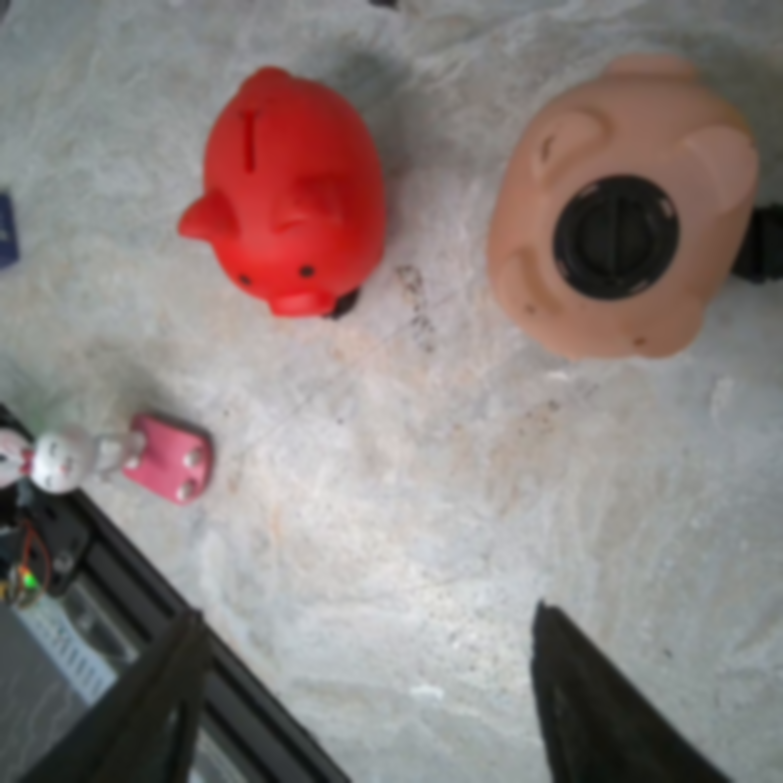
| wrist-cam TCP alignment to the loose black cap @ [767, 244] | 0.209 metres to the right / 0.036 metres up |
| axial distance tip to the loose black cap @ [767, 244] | 0.178 metres |
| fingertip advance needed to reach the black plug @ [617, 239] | 0.122 metres |
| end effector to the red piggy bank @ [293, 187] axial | 0.175 metres |
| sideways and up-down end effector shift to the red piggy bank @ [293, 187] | 0.033 metres to the left / 0.063 metres up |
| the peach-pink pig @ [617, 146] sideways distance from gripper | 0.096 metres to the right |
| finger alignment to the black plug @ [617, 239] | 0.100 metres to the right / 0.050 metres up |
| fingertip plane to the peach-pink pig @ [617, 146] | 0.128 metres |
